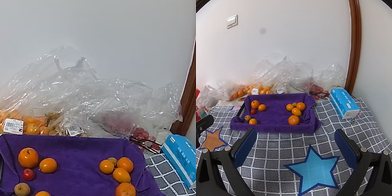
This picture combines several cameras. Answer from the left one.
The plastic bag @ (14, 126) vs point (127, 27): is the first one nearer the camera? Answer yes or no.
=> Yes.
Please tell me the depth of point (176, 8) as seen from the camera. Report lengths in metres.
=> Approximately 0.624 metres.
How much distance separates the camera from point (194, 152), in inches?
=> Approximately 19.3 inches.
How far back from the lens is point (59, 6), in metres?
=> Approximately 0.504 metres.
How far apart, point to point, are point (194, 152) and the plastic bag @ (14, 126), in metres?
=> Approximately 0.492 metres.
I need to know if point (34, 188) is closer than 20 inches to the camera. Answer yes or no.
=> Yes.
